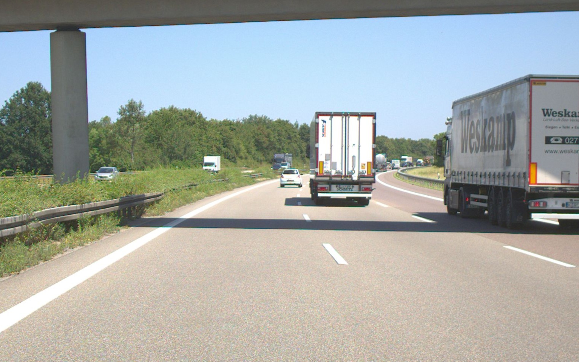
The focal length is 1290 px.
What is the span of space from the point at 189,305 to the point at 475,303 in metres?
3.36

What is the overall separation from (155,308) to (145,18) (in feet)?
71.8

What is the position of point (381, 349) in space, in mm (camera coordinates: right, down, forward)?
(769, 1400, 10842)

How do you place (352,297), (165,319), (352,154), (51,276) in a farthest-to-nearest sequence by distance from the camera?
(352,154), (51,276), (352,297), (165,319)

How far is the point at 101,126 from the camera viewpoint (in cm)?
3621

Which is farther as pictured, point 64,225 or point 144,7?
point 144,7

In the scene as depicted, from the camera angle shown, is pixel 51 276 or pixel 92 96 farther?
pixel 92 96

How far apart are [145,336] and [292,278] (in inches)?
257

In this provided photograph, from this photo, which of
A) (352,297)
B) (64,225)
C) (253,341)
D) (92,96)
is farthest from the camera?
(92,96)

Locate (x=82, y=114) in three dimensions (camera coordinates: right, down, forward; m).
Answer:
(-5.75, -1.83, 35.80)

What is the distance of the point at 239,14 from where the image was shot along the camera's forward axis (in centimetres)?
3459

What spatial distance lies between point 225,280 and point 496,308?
4418mm

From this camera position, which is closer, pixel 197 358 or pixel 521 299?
pixel 197 358

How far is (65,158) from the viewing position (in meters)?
35.9

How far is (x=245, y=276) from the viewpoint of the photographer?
18.5 meters

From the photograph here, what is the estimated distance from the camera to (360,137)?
178 ft

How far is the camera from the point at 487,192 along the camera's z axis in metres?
42.4

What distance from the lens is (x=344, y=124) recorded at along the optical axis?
2139 inches

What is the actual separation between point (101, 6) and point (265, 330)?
2394cm

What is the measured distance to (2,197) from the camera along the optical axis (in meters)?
20.5

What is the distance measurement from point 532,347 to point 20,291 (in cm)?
708

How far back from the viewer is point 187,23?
121ft

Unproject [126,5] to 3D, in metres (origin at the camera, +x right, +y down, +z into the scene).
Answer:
(-4.41, -4.72, 34.90)
